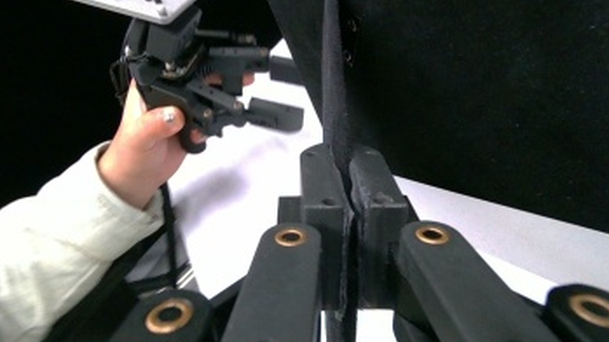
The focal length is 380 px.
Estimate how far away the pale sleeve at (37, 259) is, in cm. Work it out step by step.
True size ≈ 12.4 cm
Edge pixels: (0, 210), (72, 306)
Size in the image = sqrt((72 - 0)^2 + (306 - 210)^2) = 120 px
Depth = focal length * true size / size in the image = 380 * 12.4 / 120 = 39.3 cm
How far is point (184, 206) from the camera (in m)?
0.416
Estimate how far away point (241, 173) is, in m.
0.392
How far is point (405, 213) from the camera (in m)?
0.077
